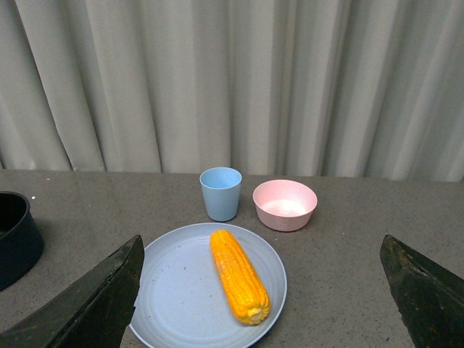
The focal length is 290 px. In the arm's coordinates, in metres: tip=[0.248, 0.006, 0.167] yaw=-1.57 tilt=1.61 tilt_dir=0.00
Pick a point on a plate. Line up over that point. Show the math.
Plate: pixel (183, 311)
Where the gripper would land: below the image
Error right in the image ≈ -0.082 m
Error up in the image ≈ 0.179 m
Image right, in the arm's axes = (cos(yaw), sin(yaw)) = (cos(-1.57), sin(-1.57)) = (0.001, -1.000)
Image up, in the arm's axes = (-sin(yaw), cos(yaw)) = (1.000, 0.001)
Move = error right * image right + error up * image up = -0.082 * (0.001, -1.000) + 0.179 * (1.000, 0.001) = (0.179, 0.082) m
Target = tip + move = (0.248, 0.006) + (0.179, 0.082) = (0.427, 0.088) m
Length of the move = sqrt(0.179^2 + 0.082^2) = 0.197 m
Lined up to begin with (within 0.02 m)? 0.197 >= 0.02, so no
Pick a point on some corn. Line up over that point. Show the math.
Corn: pixel (245, 291)
Where the gripper would land: below the image
Error right in the image ≈ 0.002 m
Error up in the image ≈ 0.173 m
Image right, in the arm's axes = (cos(yaw), sin(yaw)) = (cos(-1.57), sin(-1.57)) = (0.001, -1.000)
Image up, in the arm's axes = (-sin(yaw), cos(yaw)) = (1.000, 0.001)
Move = error right * image right + error up * image up = 0.002 * (0.001, -1.000) + 0.173 * (1.000, 0.001) = (0.173, -0.002) m
Target = tip + move = (0.248, 0.006) + (0.173, -0.002) = (0.421, 0.004) m
Length of the move = sqrt(0.173^2 + (-0.002)^2) = 0.173 m
Lined up to begin with (within 0.02 m)? 0.173 >= 0.02, so no
